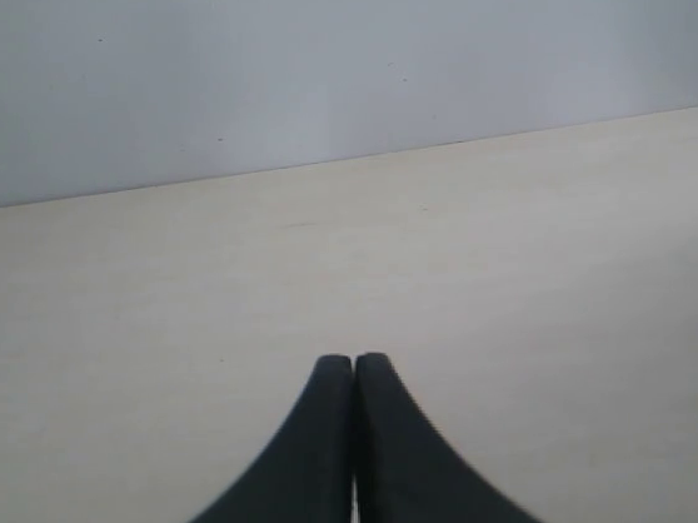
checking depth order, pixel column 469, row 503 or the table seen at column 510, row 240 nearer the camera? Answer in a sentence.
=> Of the table seen at column 510, row 240 and pixel column 469, row 503, the one nearer the lens is pixel column 469, row 503.
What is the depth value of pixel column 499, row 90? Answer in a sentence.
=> Pixel column 499, row 90 lies at roughly 25.7 inches from the camera.
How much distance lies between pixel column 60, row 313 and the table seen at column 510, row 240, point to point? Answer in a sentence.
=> The real-world distance between pixel column 60, row 313 and the table seen at column 510, row 240 is approximately 14.6 inches.
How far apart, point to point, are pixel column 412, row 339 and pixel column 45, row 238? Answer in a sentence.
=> Taking depth into account, pixel column 412, row 339 and pixel column 45, row 238 are 15.6 inches apart.
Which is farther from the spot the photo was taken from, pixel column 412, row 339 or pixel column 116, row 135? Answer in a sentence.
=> Between pixel column 412, row 339 and pixel column 116, row 135, the more distant from the lens is pixel column 116, row 135.
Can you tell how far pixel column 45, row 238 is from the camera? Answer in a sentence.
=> The estimated depth of pixel column 45, row 238 from the camera is 24.0 inches.
